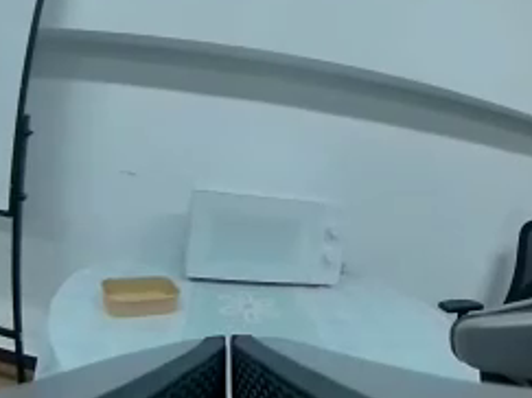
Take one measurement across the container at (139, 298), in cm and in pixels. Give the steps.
True span ≈ 16.9 cm
Edges: (101, 297), (180, 297)
Span in pixels = 180 - 101 = 79 px
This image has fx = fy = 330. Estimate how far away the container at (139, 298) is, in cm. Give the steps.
Distance from the camera = focal length × true span / span in pixels = 330 × 16.9 / 79 = 70.6 cm
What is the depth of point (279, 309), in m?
0.764
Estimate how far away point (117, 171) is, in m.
1.247
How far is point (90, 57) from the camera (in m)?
1.210
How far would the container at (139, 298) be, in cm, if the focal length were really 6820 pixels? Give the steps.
Distance from the camera = focal length × true span / span in pixels = 6820 × 16.9 / 79 = 1459.0 cm
